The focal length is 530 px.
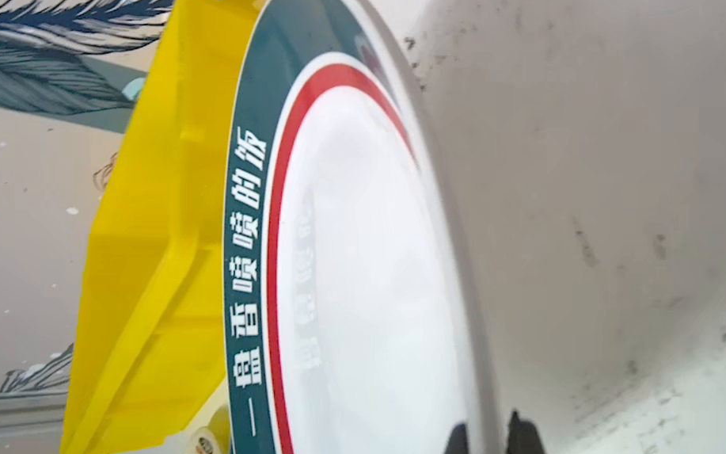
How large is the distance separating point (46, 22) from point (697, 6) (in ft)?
1.78

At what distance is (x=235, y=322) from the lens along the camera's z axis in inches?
9.90

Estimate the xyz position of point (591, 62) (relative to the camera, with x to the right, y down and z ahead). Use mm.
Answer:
(94, -64, 202)

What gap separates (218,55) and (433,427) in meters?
0.36

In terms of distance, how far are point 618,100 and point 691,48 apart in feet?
0.11

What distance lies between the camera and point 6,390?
972 millimetres

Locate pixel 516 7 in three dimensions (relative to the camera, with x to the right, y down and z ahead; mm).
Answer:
(75, -102, 246)

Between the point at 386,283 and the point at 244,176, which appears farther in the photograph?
the point at 244,176

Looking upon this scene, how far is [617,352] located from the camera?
183 mm

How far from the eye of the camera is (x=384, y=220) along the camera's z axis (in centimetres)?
16.7

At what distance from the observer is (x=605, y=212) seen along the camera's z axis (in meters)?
0.19

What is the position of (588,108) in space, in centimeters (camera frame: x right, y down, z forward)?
(9.2, -4.5, 20.1)

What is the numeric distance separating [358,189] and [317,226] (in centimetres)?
3.5

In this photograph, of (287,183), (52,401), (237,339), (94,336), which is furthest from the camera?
(52,401)

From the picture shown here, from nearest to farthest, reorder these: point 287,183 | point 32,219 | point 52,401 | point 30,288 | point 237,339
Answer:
point 287,183 → point 237,339 → point 32,219 → point 30,288 → point 52,401

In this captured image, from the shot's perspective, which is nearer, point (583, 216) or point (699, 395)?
point (699, 395)

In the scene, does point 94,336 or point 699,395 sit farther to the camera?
point 94,336

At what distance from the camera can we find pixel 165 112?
568 mm

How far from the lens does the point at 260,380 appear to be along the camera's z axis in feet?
0.79

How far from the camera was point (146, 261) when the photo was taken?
0.72m

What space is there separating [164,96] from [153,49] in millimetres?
47

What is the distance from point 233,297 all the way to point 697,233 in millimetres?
187

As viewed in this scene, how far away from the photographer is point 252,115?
0.21 meters
